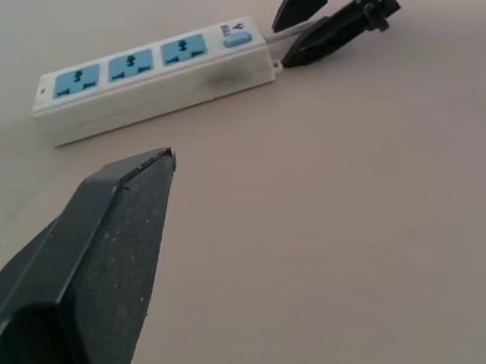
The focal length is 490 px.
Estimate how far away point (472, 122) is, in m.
0.315
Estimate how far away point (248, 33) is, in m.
0.374
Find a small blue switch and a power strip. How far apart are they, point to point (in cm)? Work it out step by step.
Small blue switch: pixel (240, 38), depth ≈ 37.0 cm
Power strip: pixel (97, 96), depth ≈ 35.2 cm
Gap across the image ≈ 11.1 cm
Depth gap = 37.0 - 35.2 = 1.8 cm
Total distance = sqrt(gap across the image^2 + depth gap^2) = sqrt(11.1^2 + 1.8^2) = 11.2 cm
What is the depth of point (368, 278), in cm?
24.3
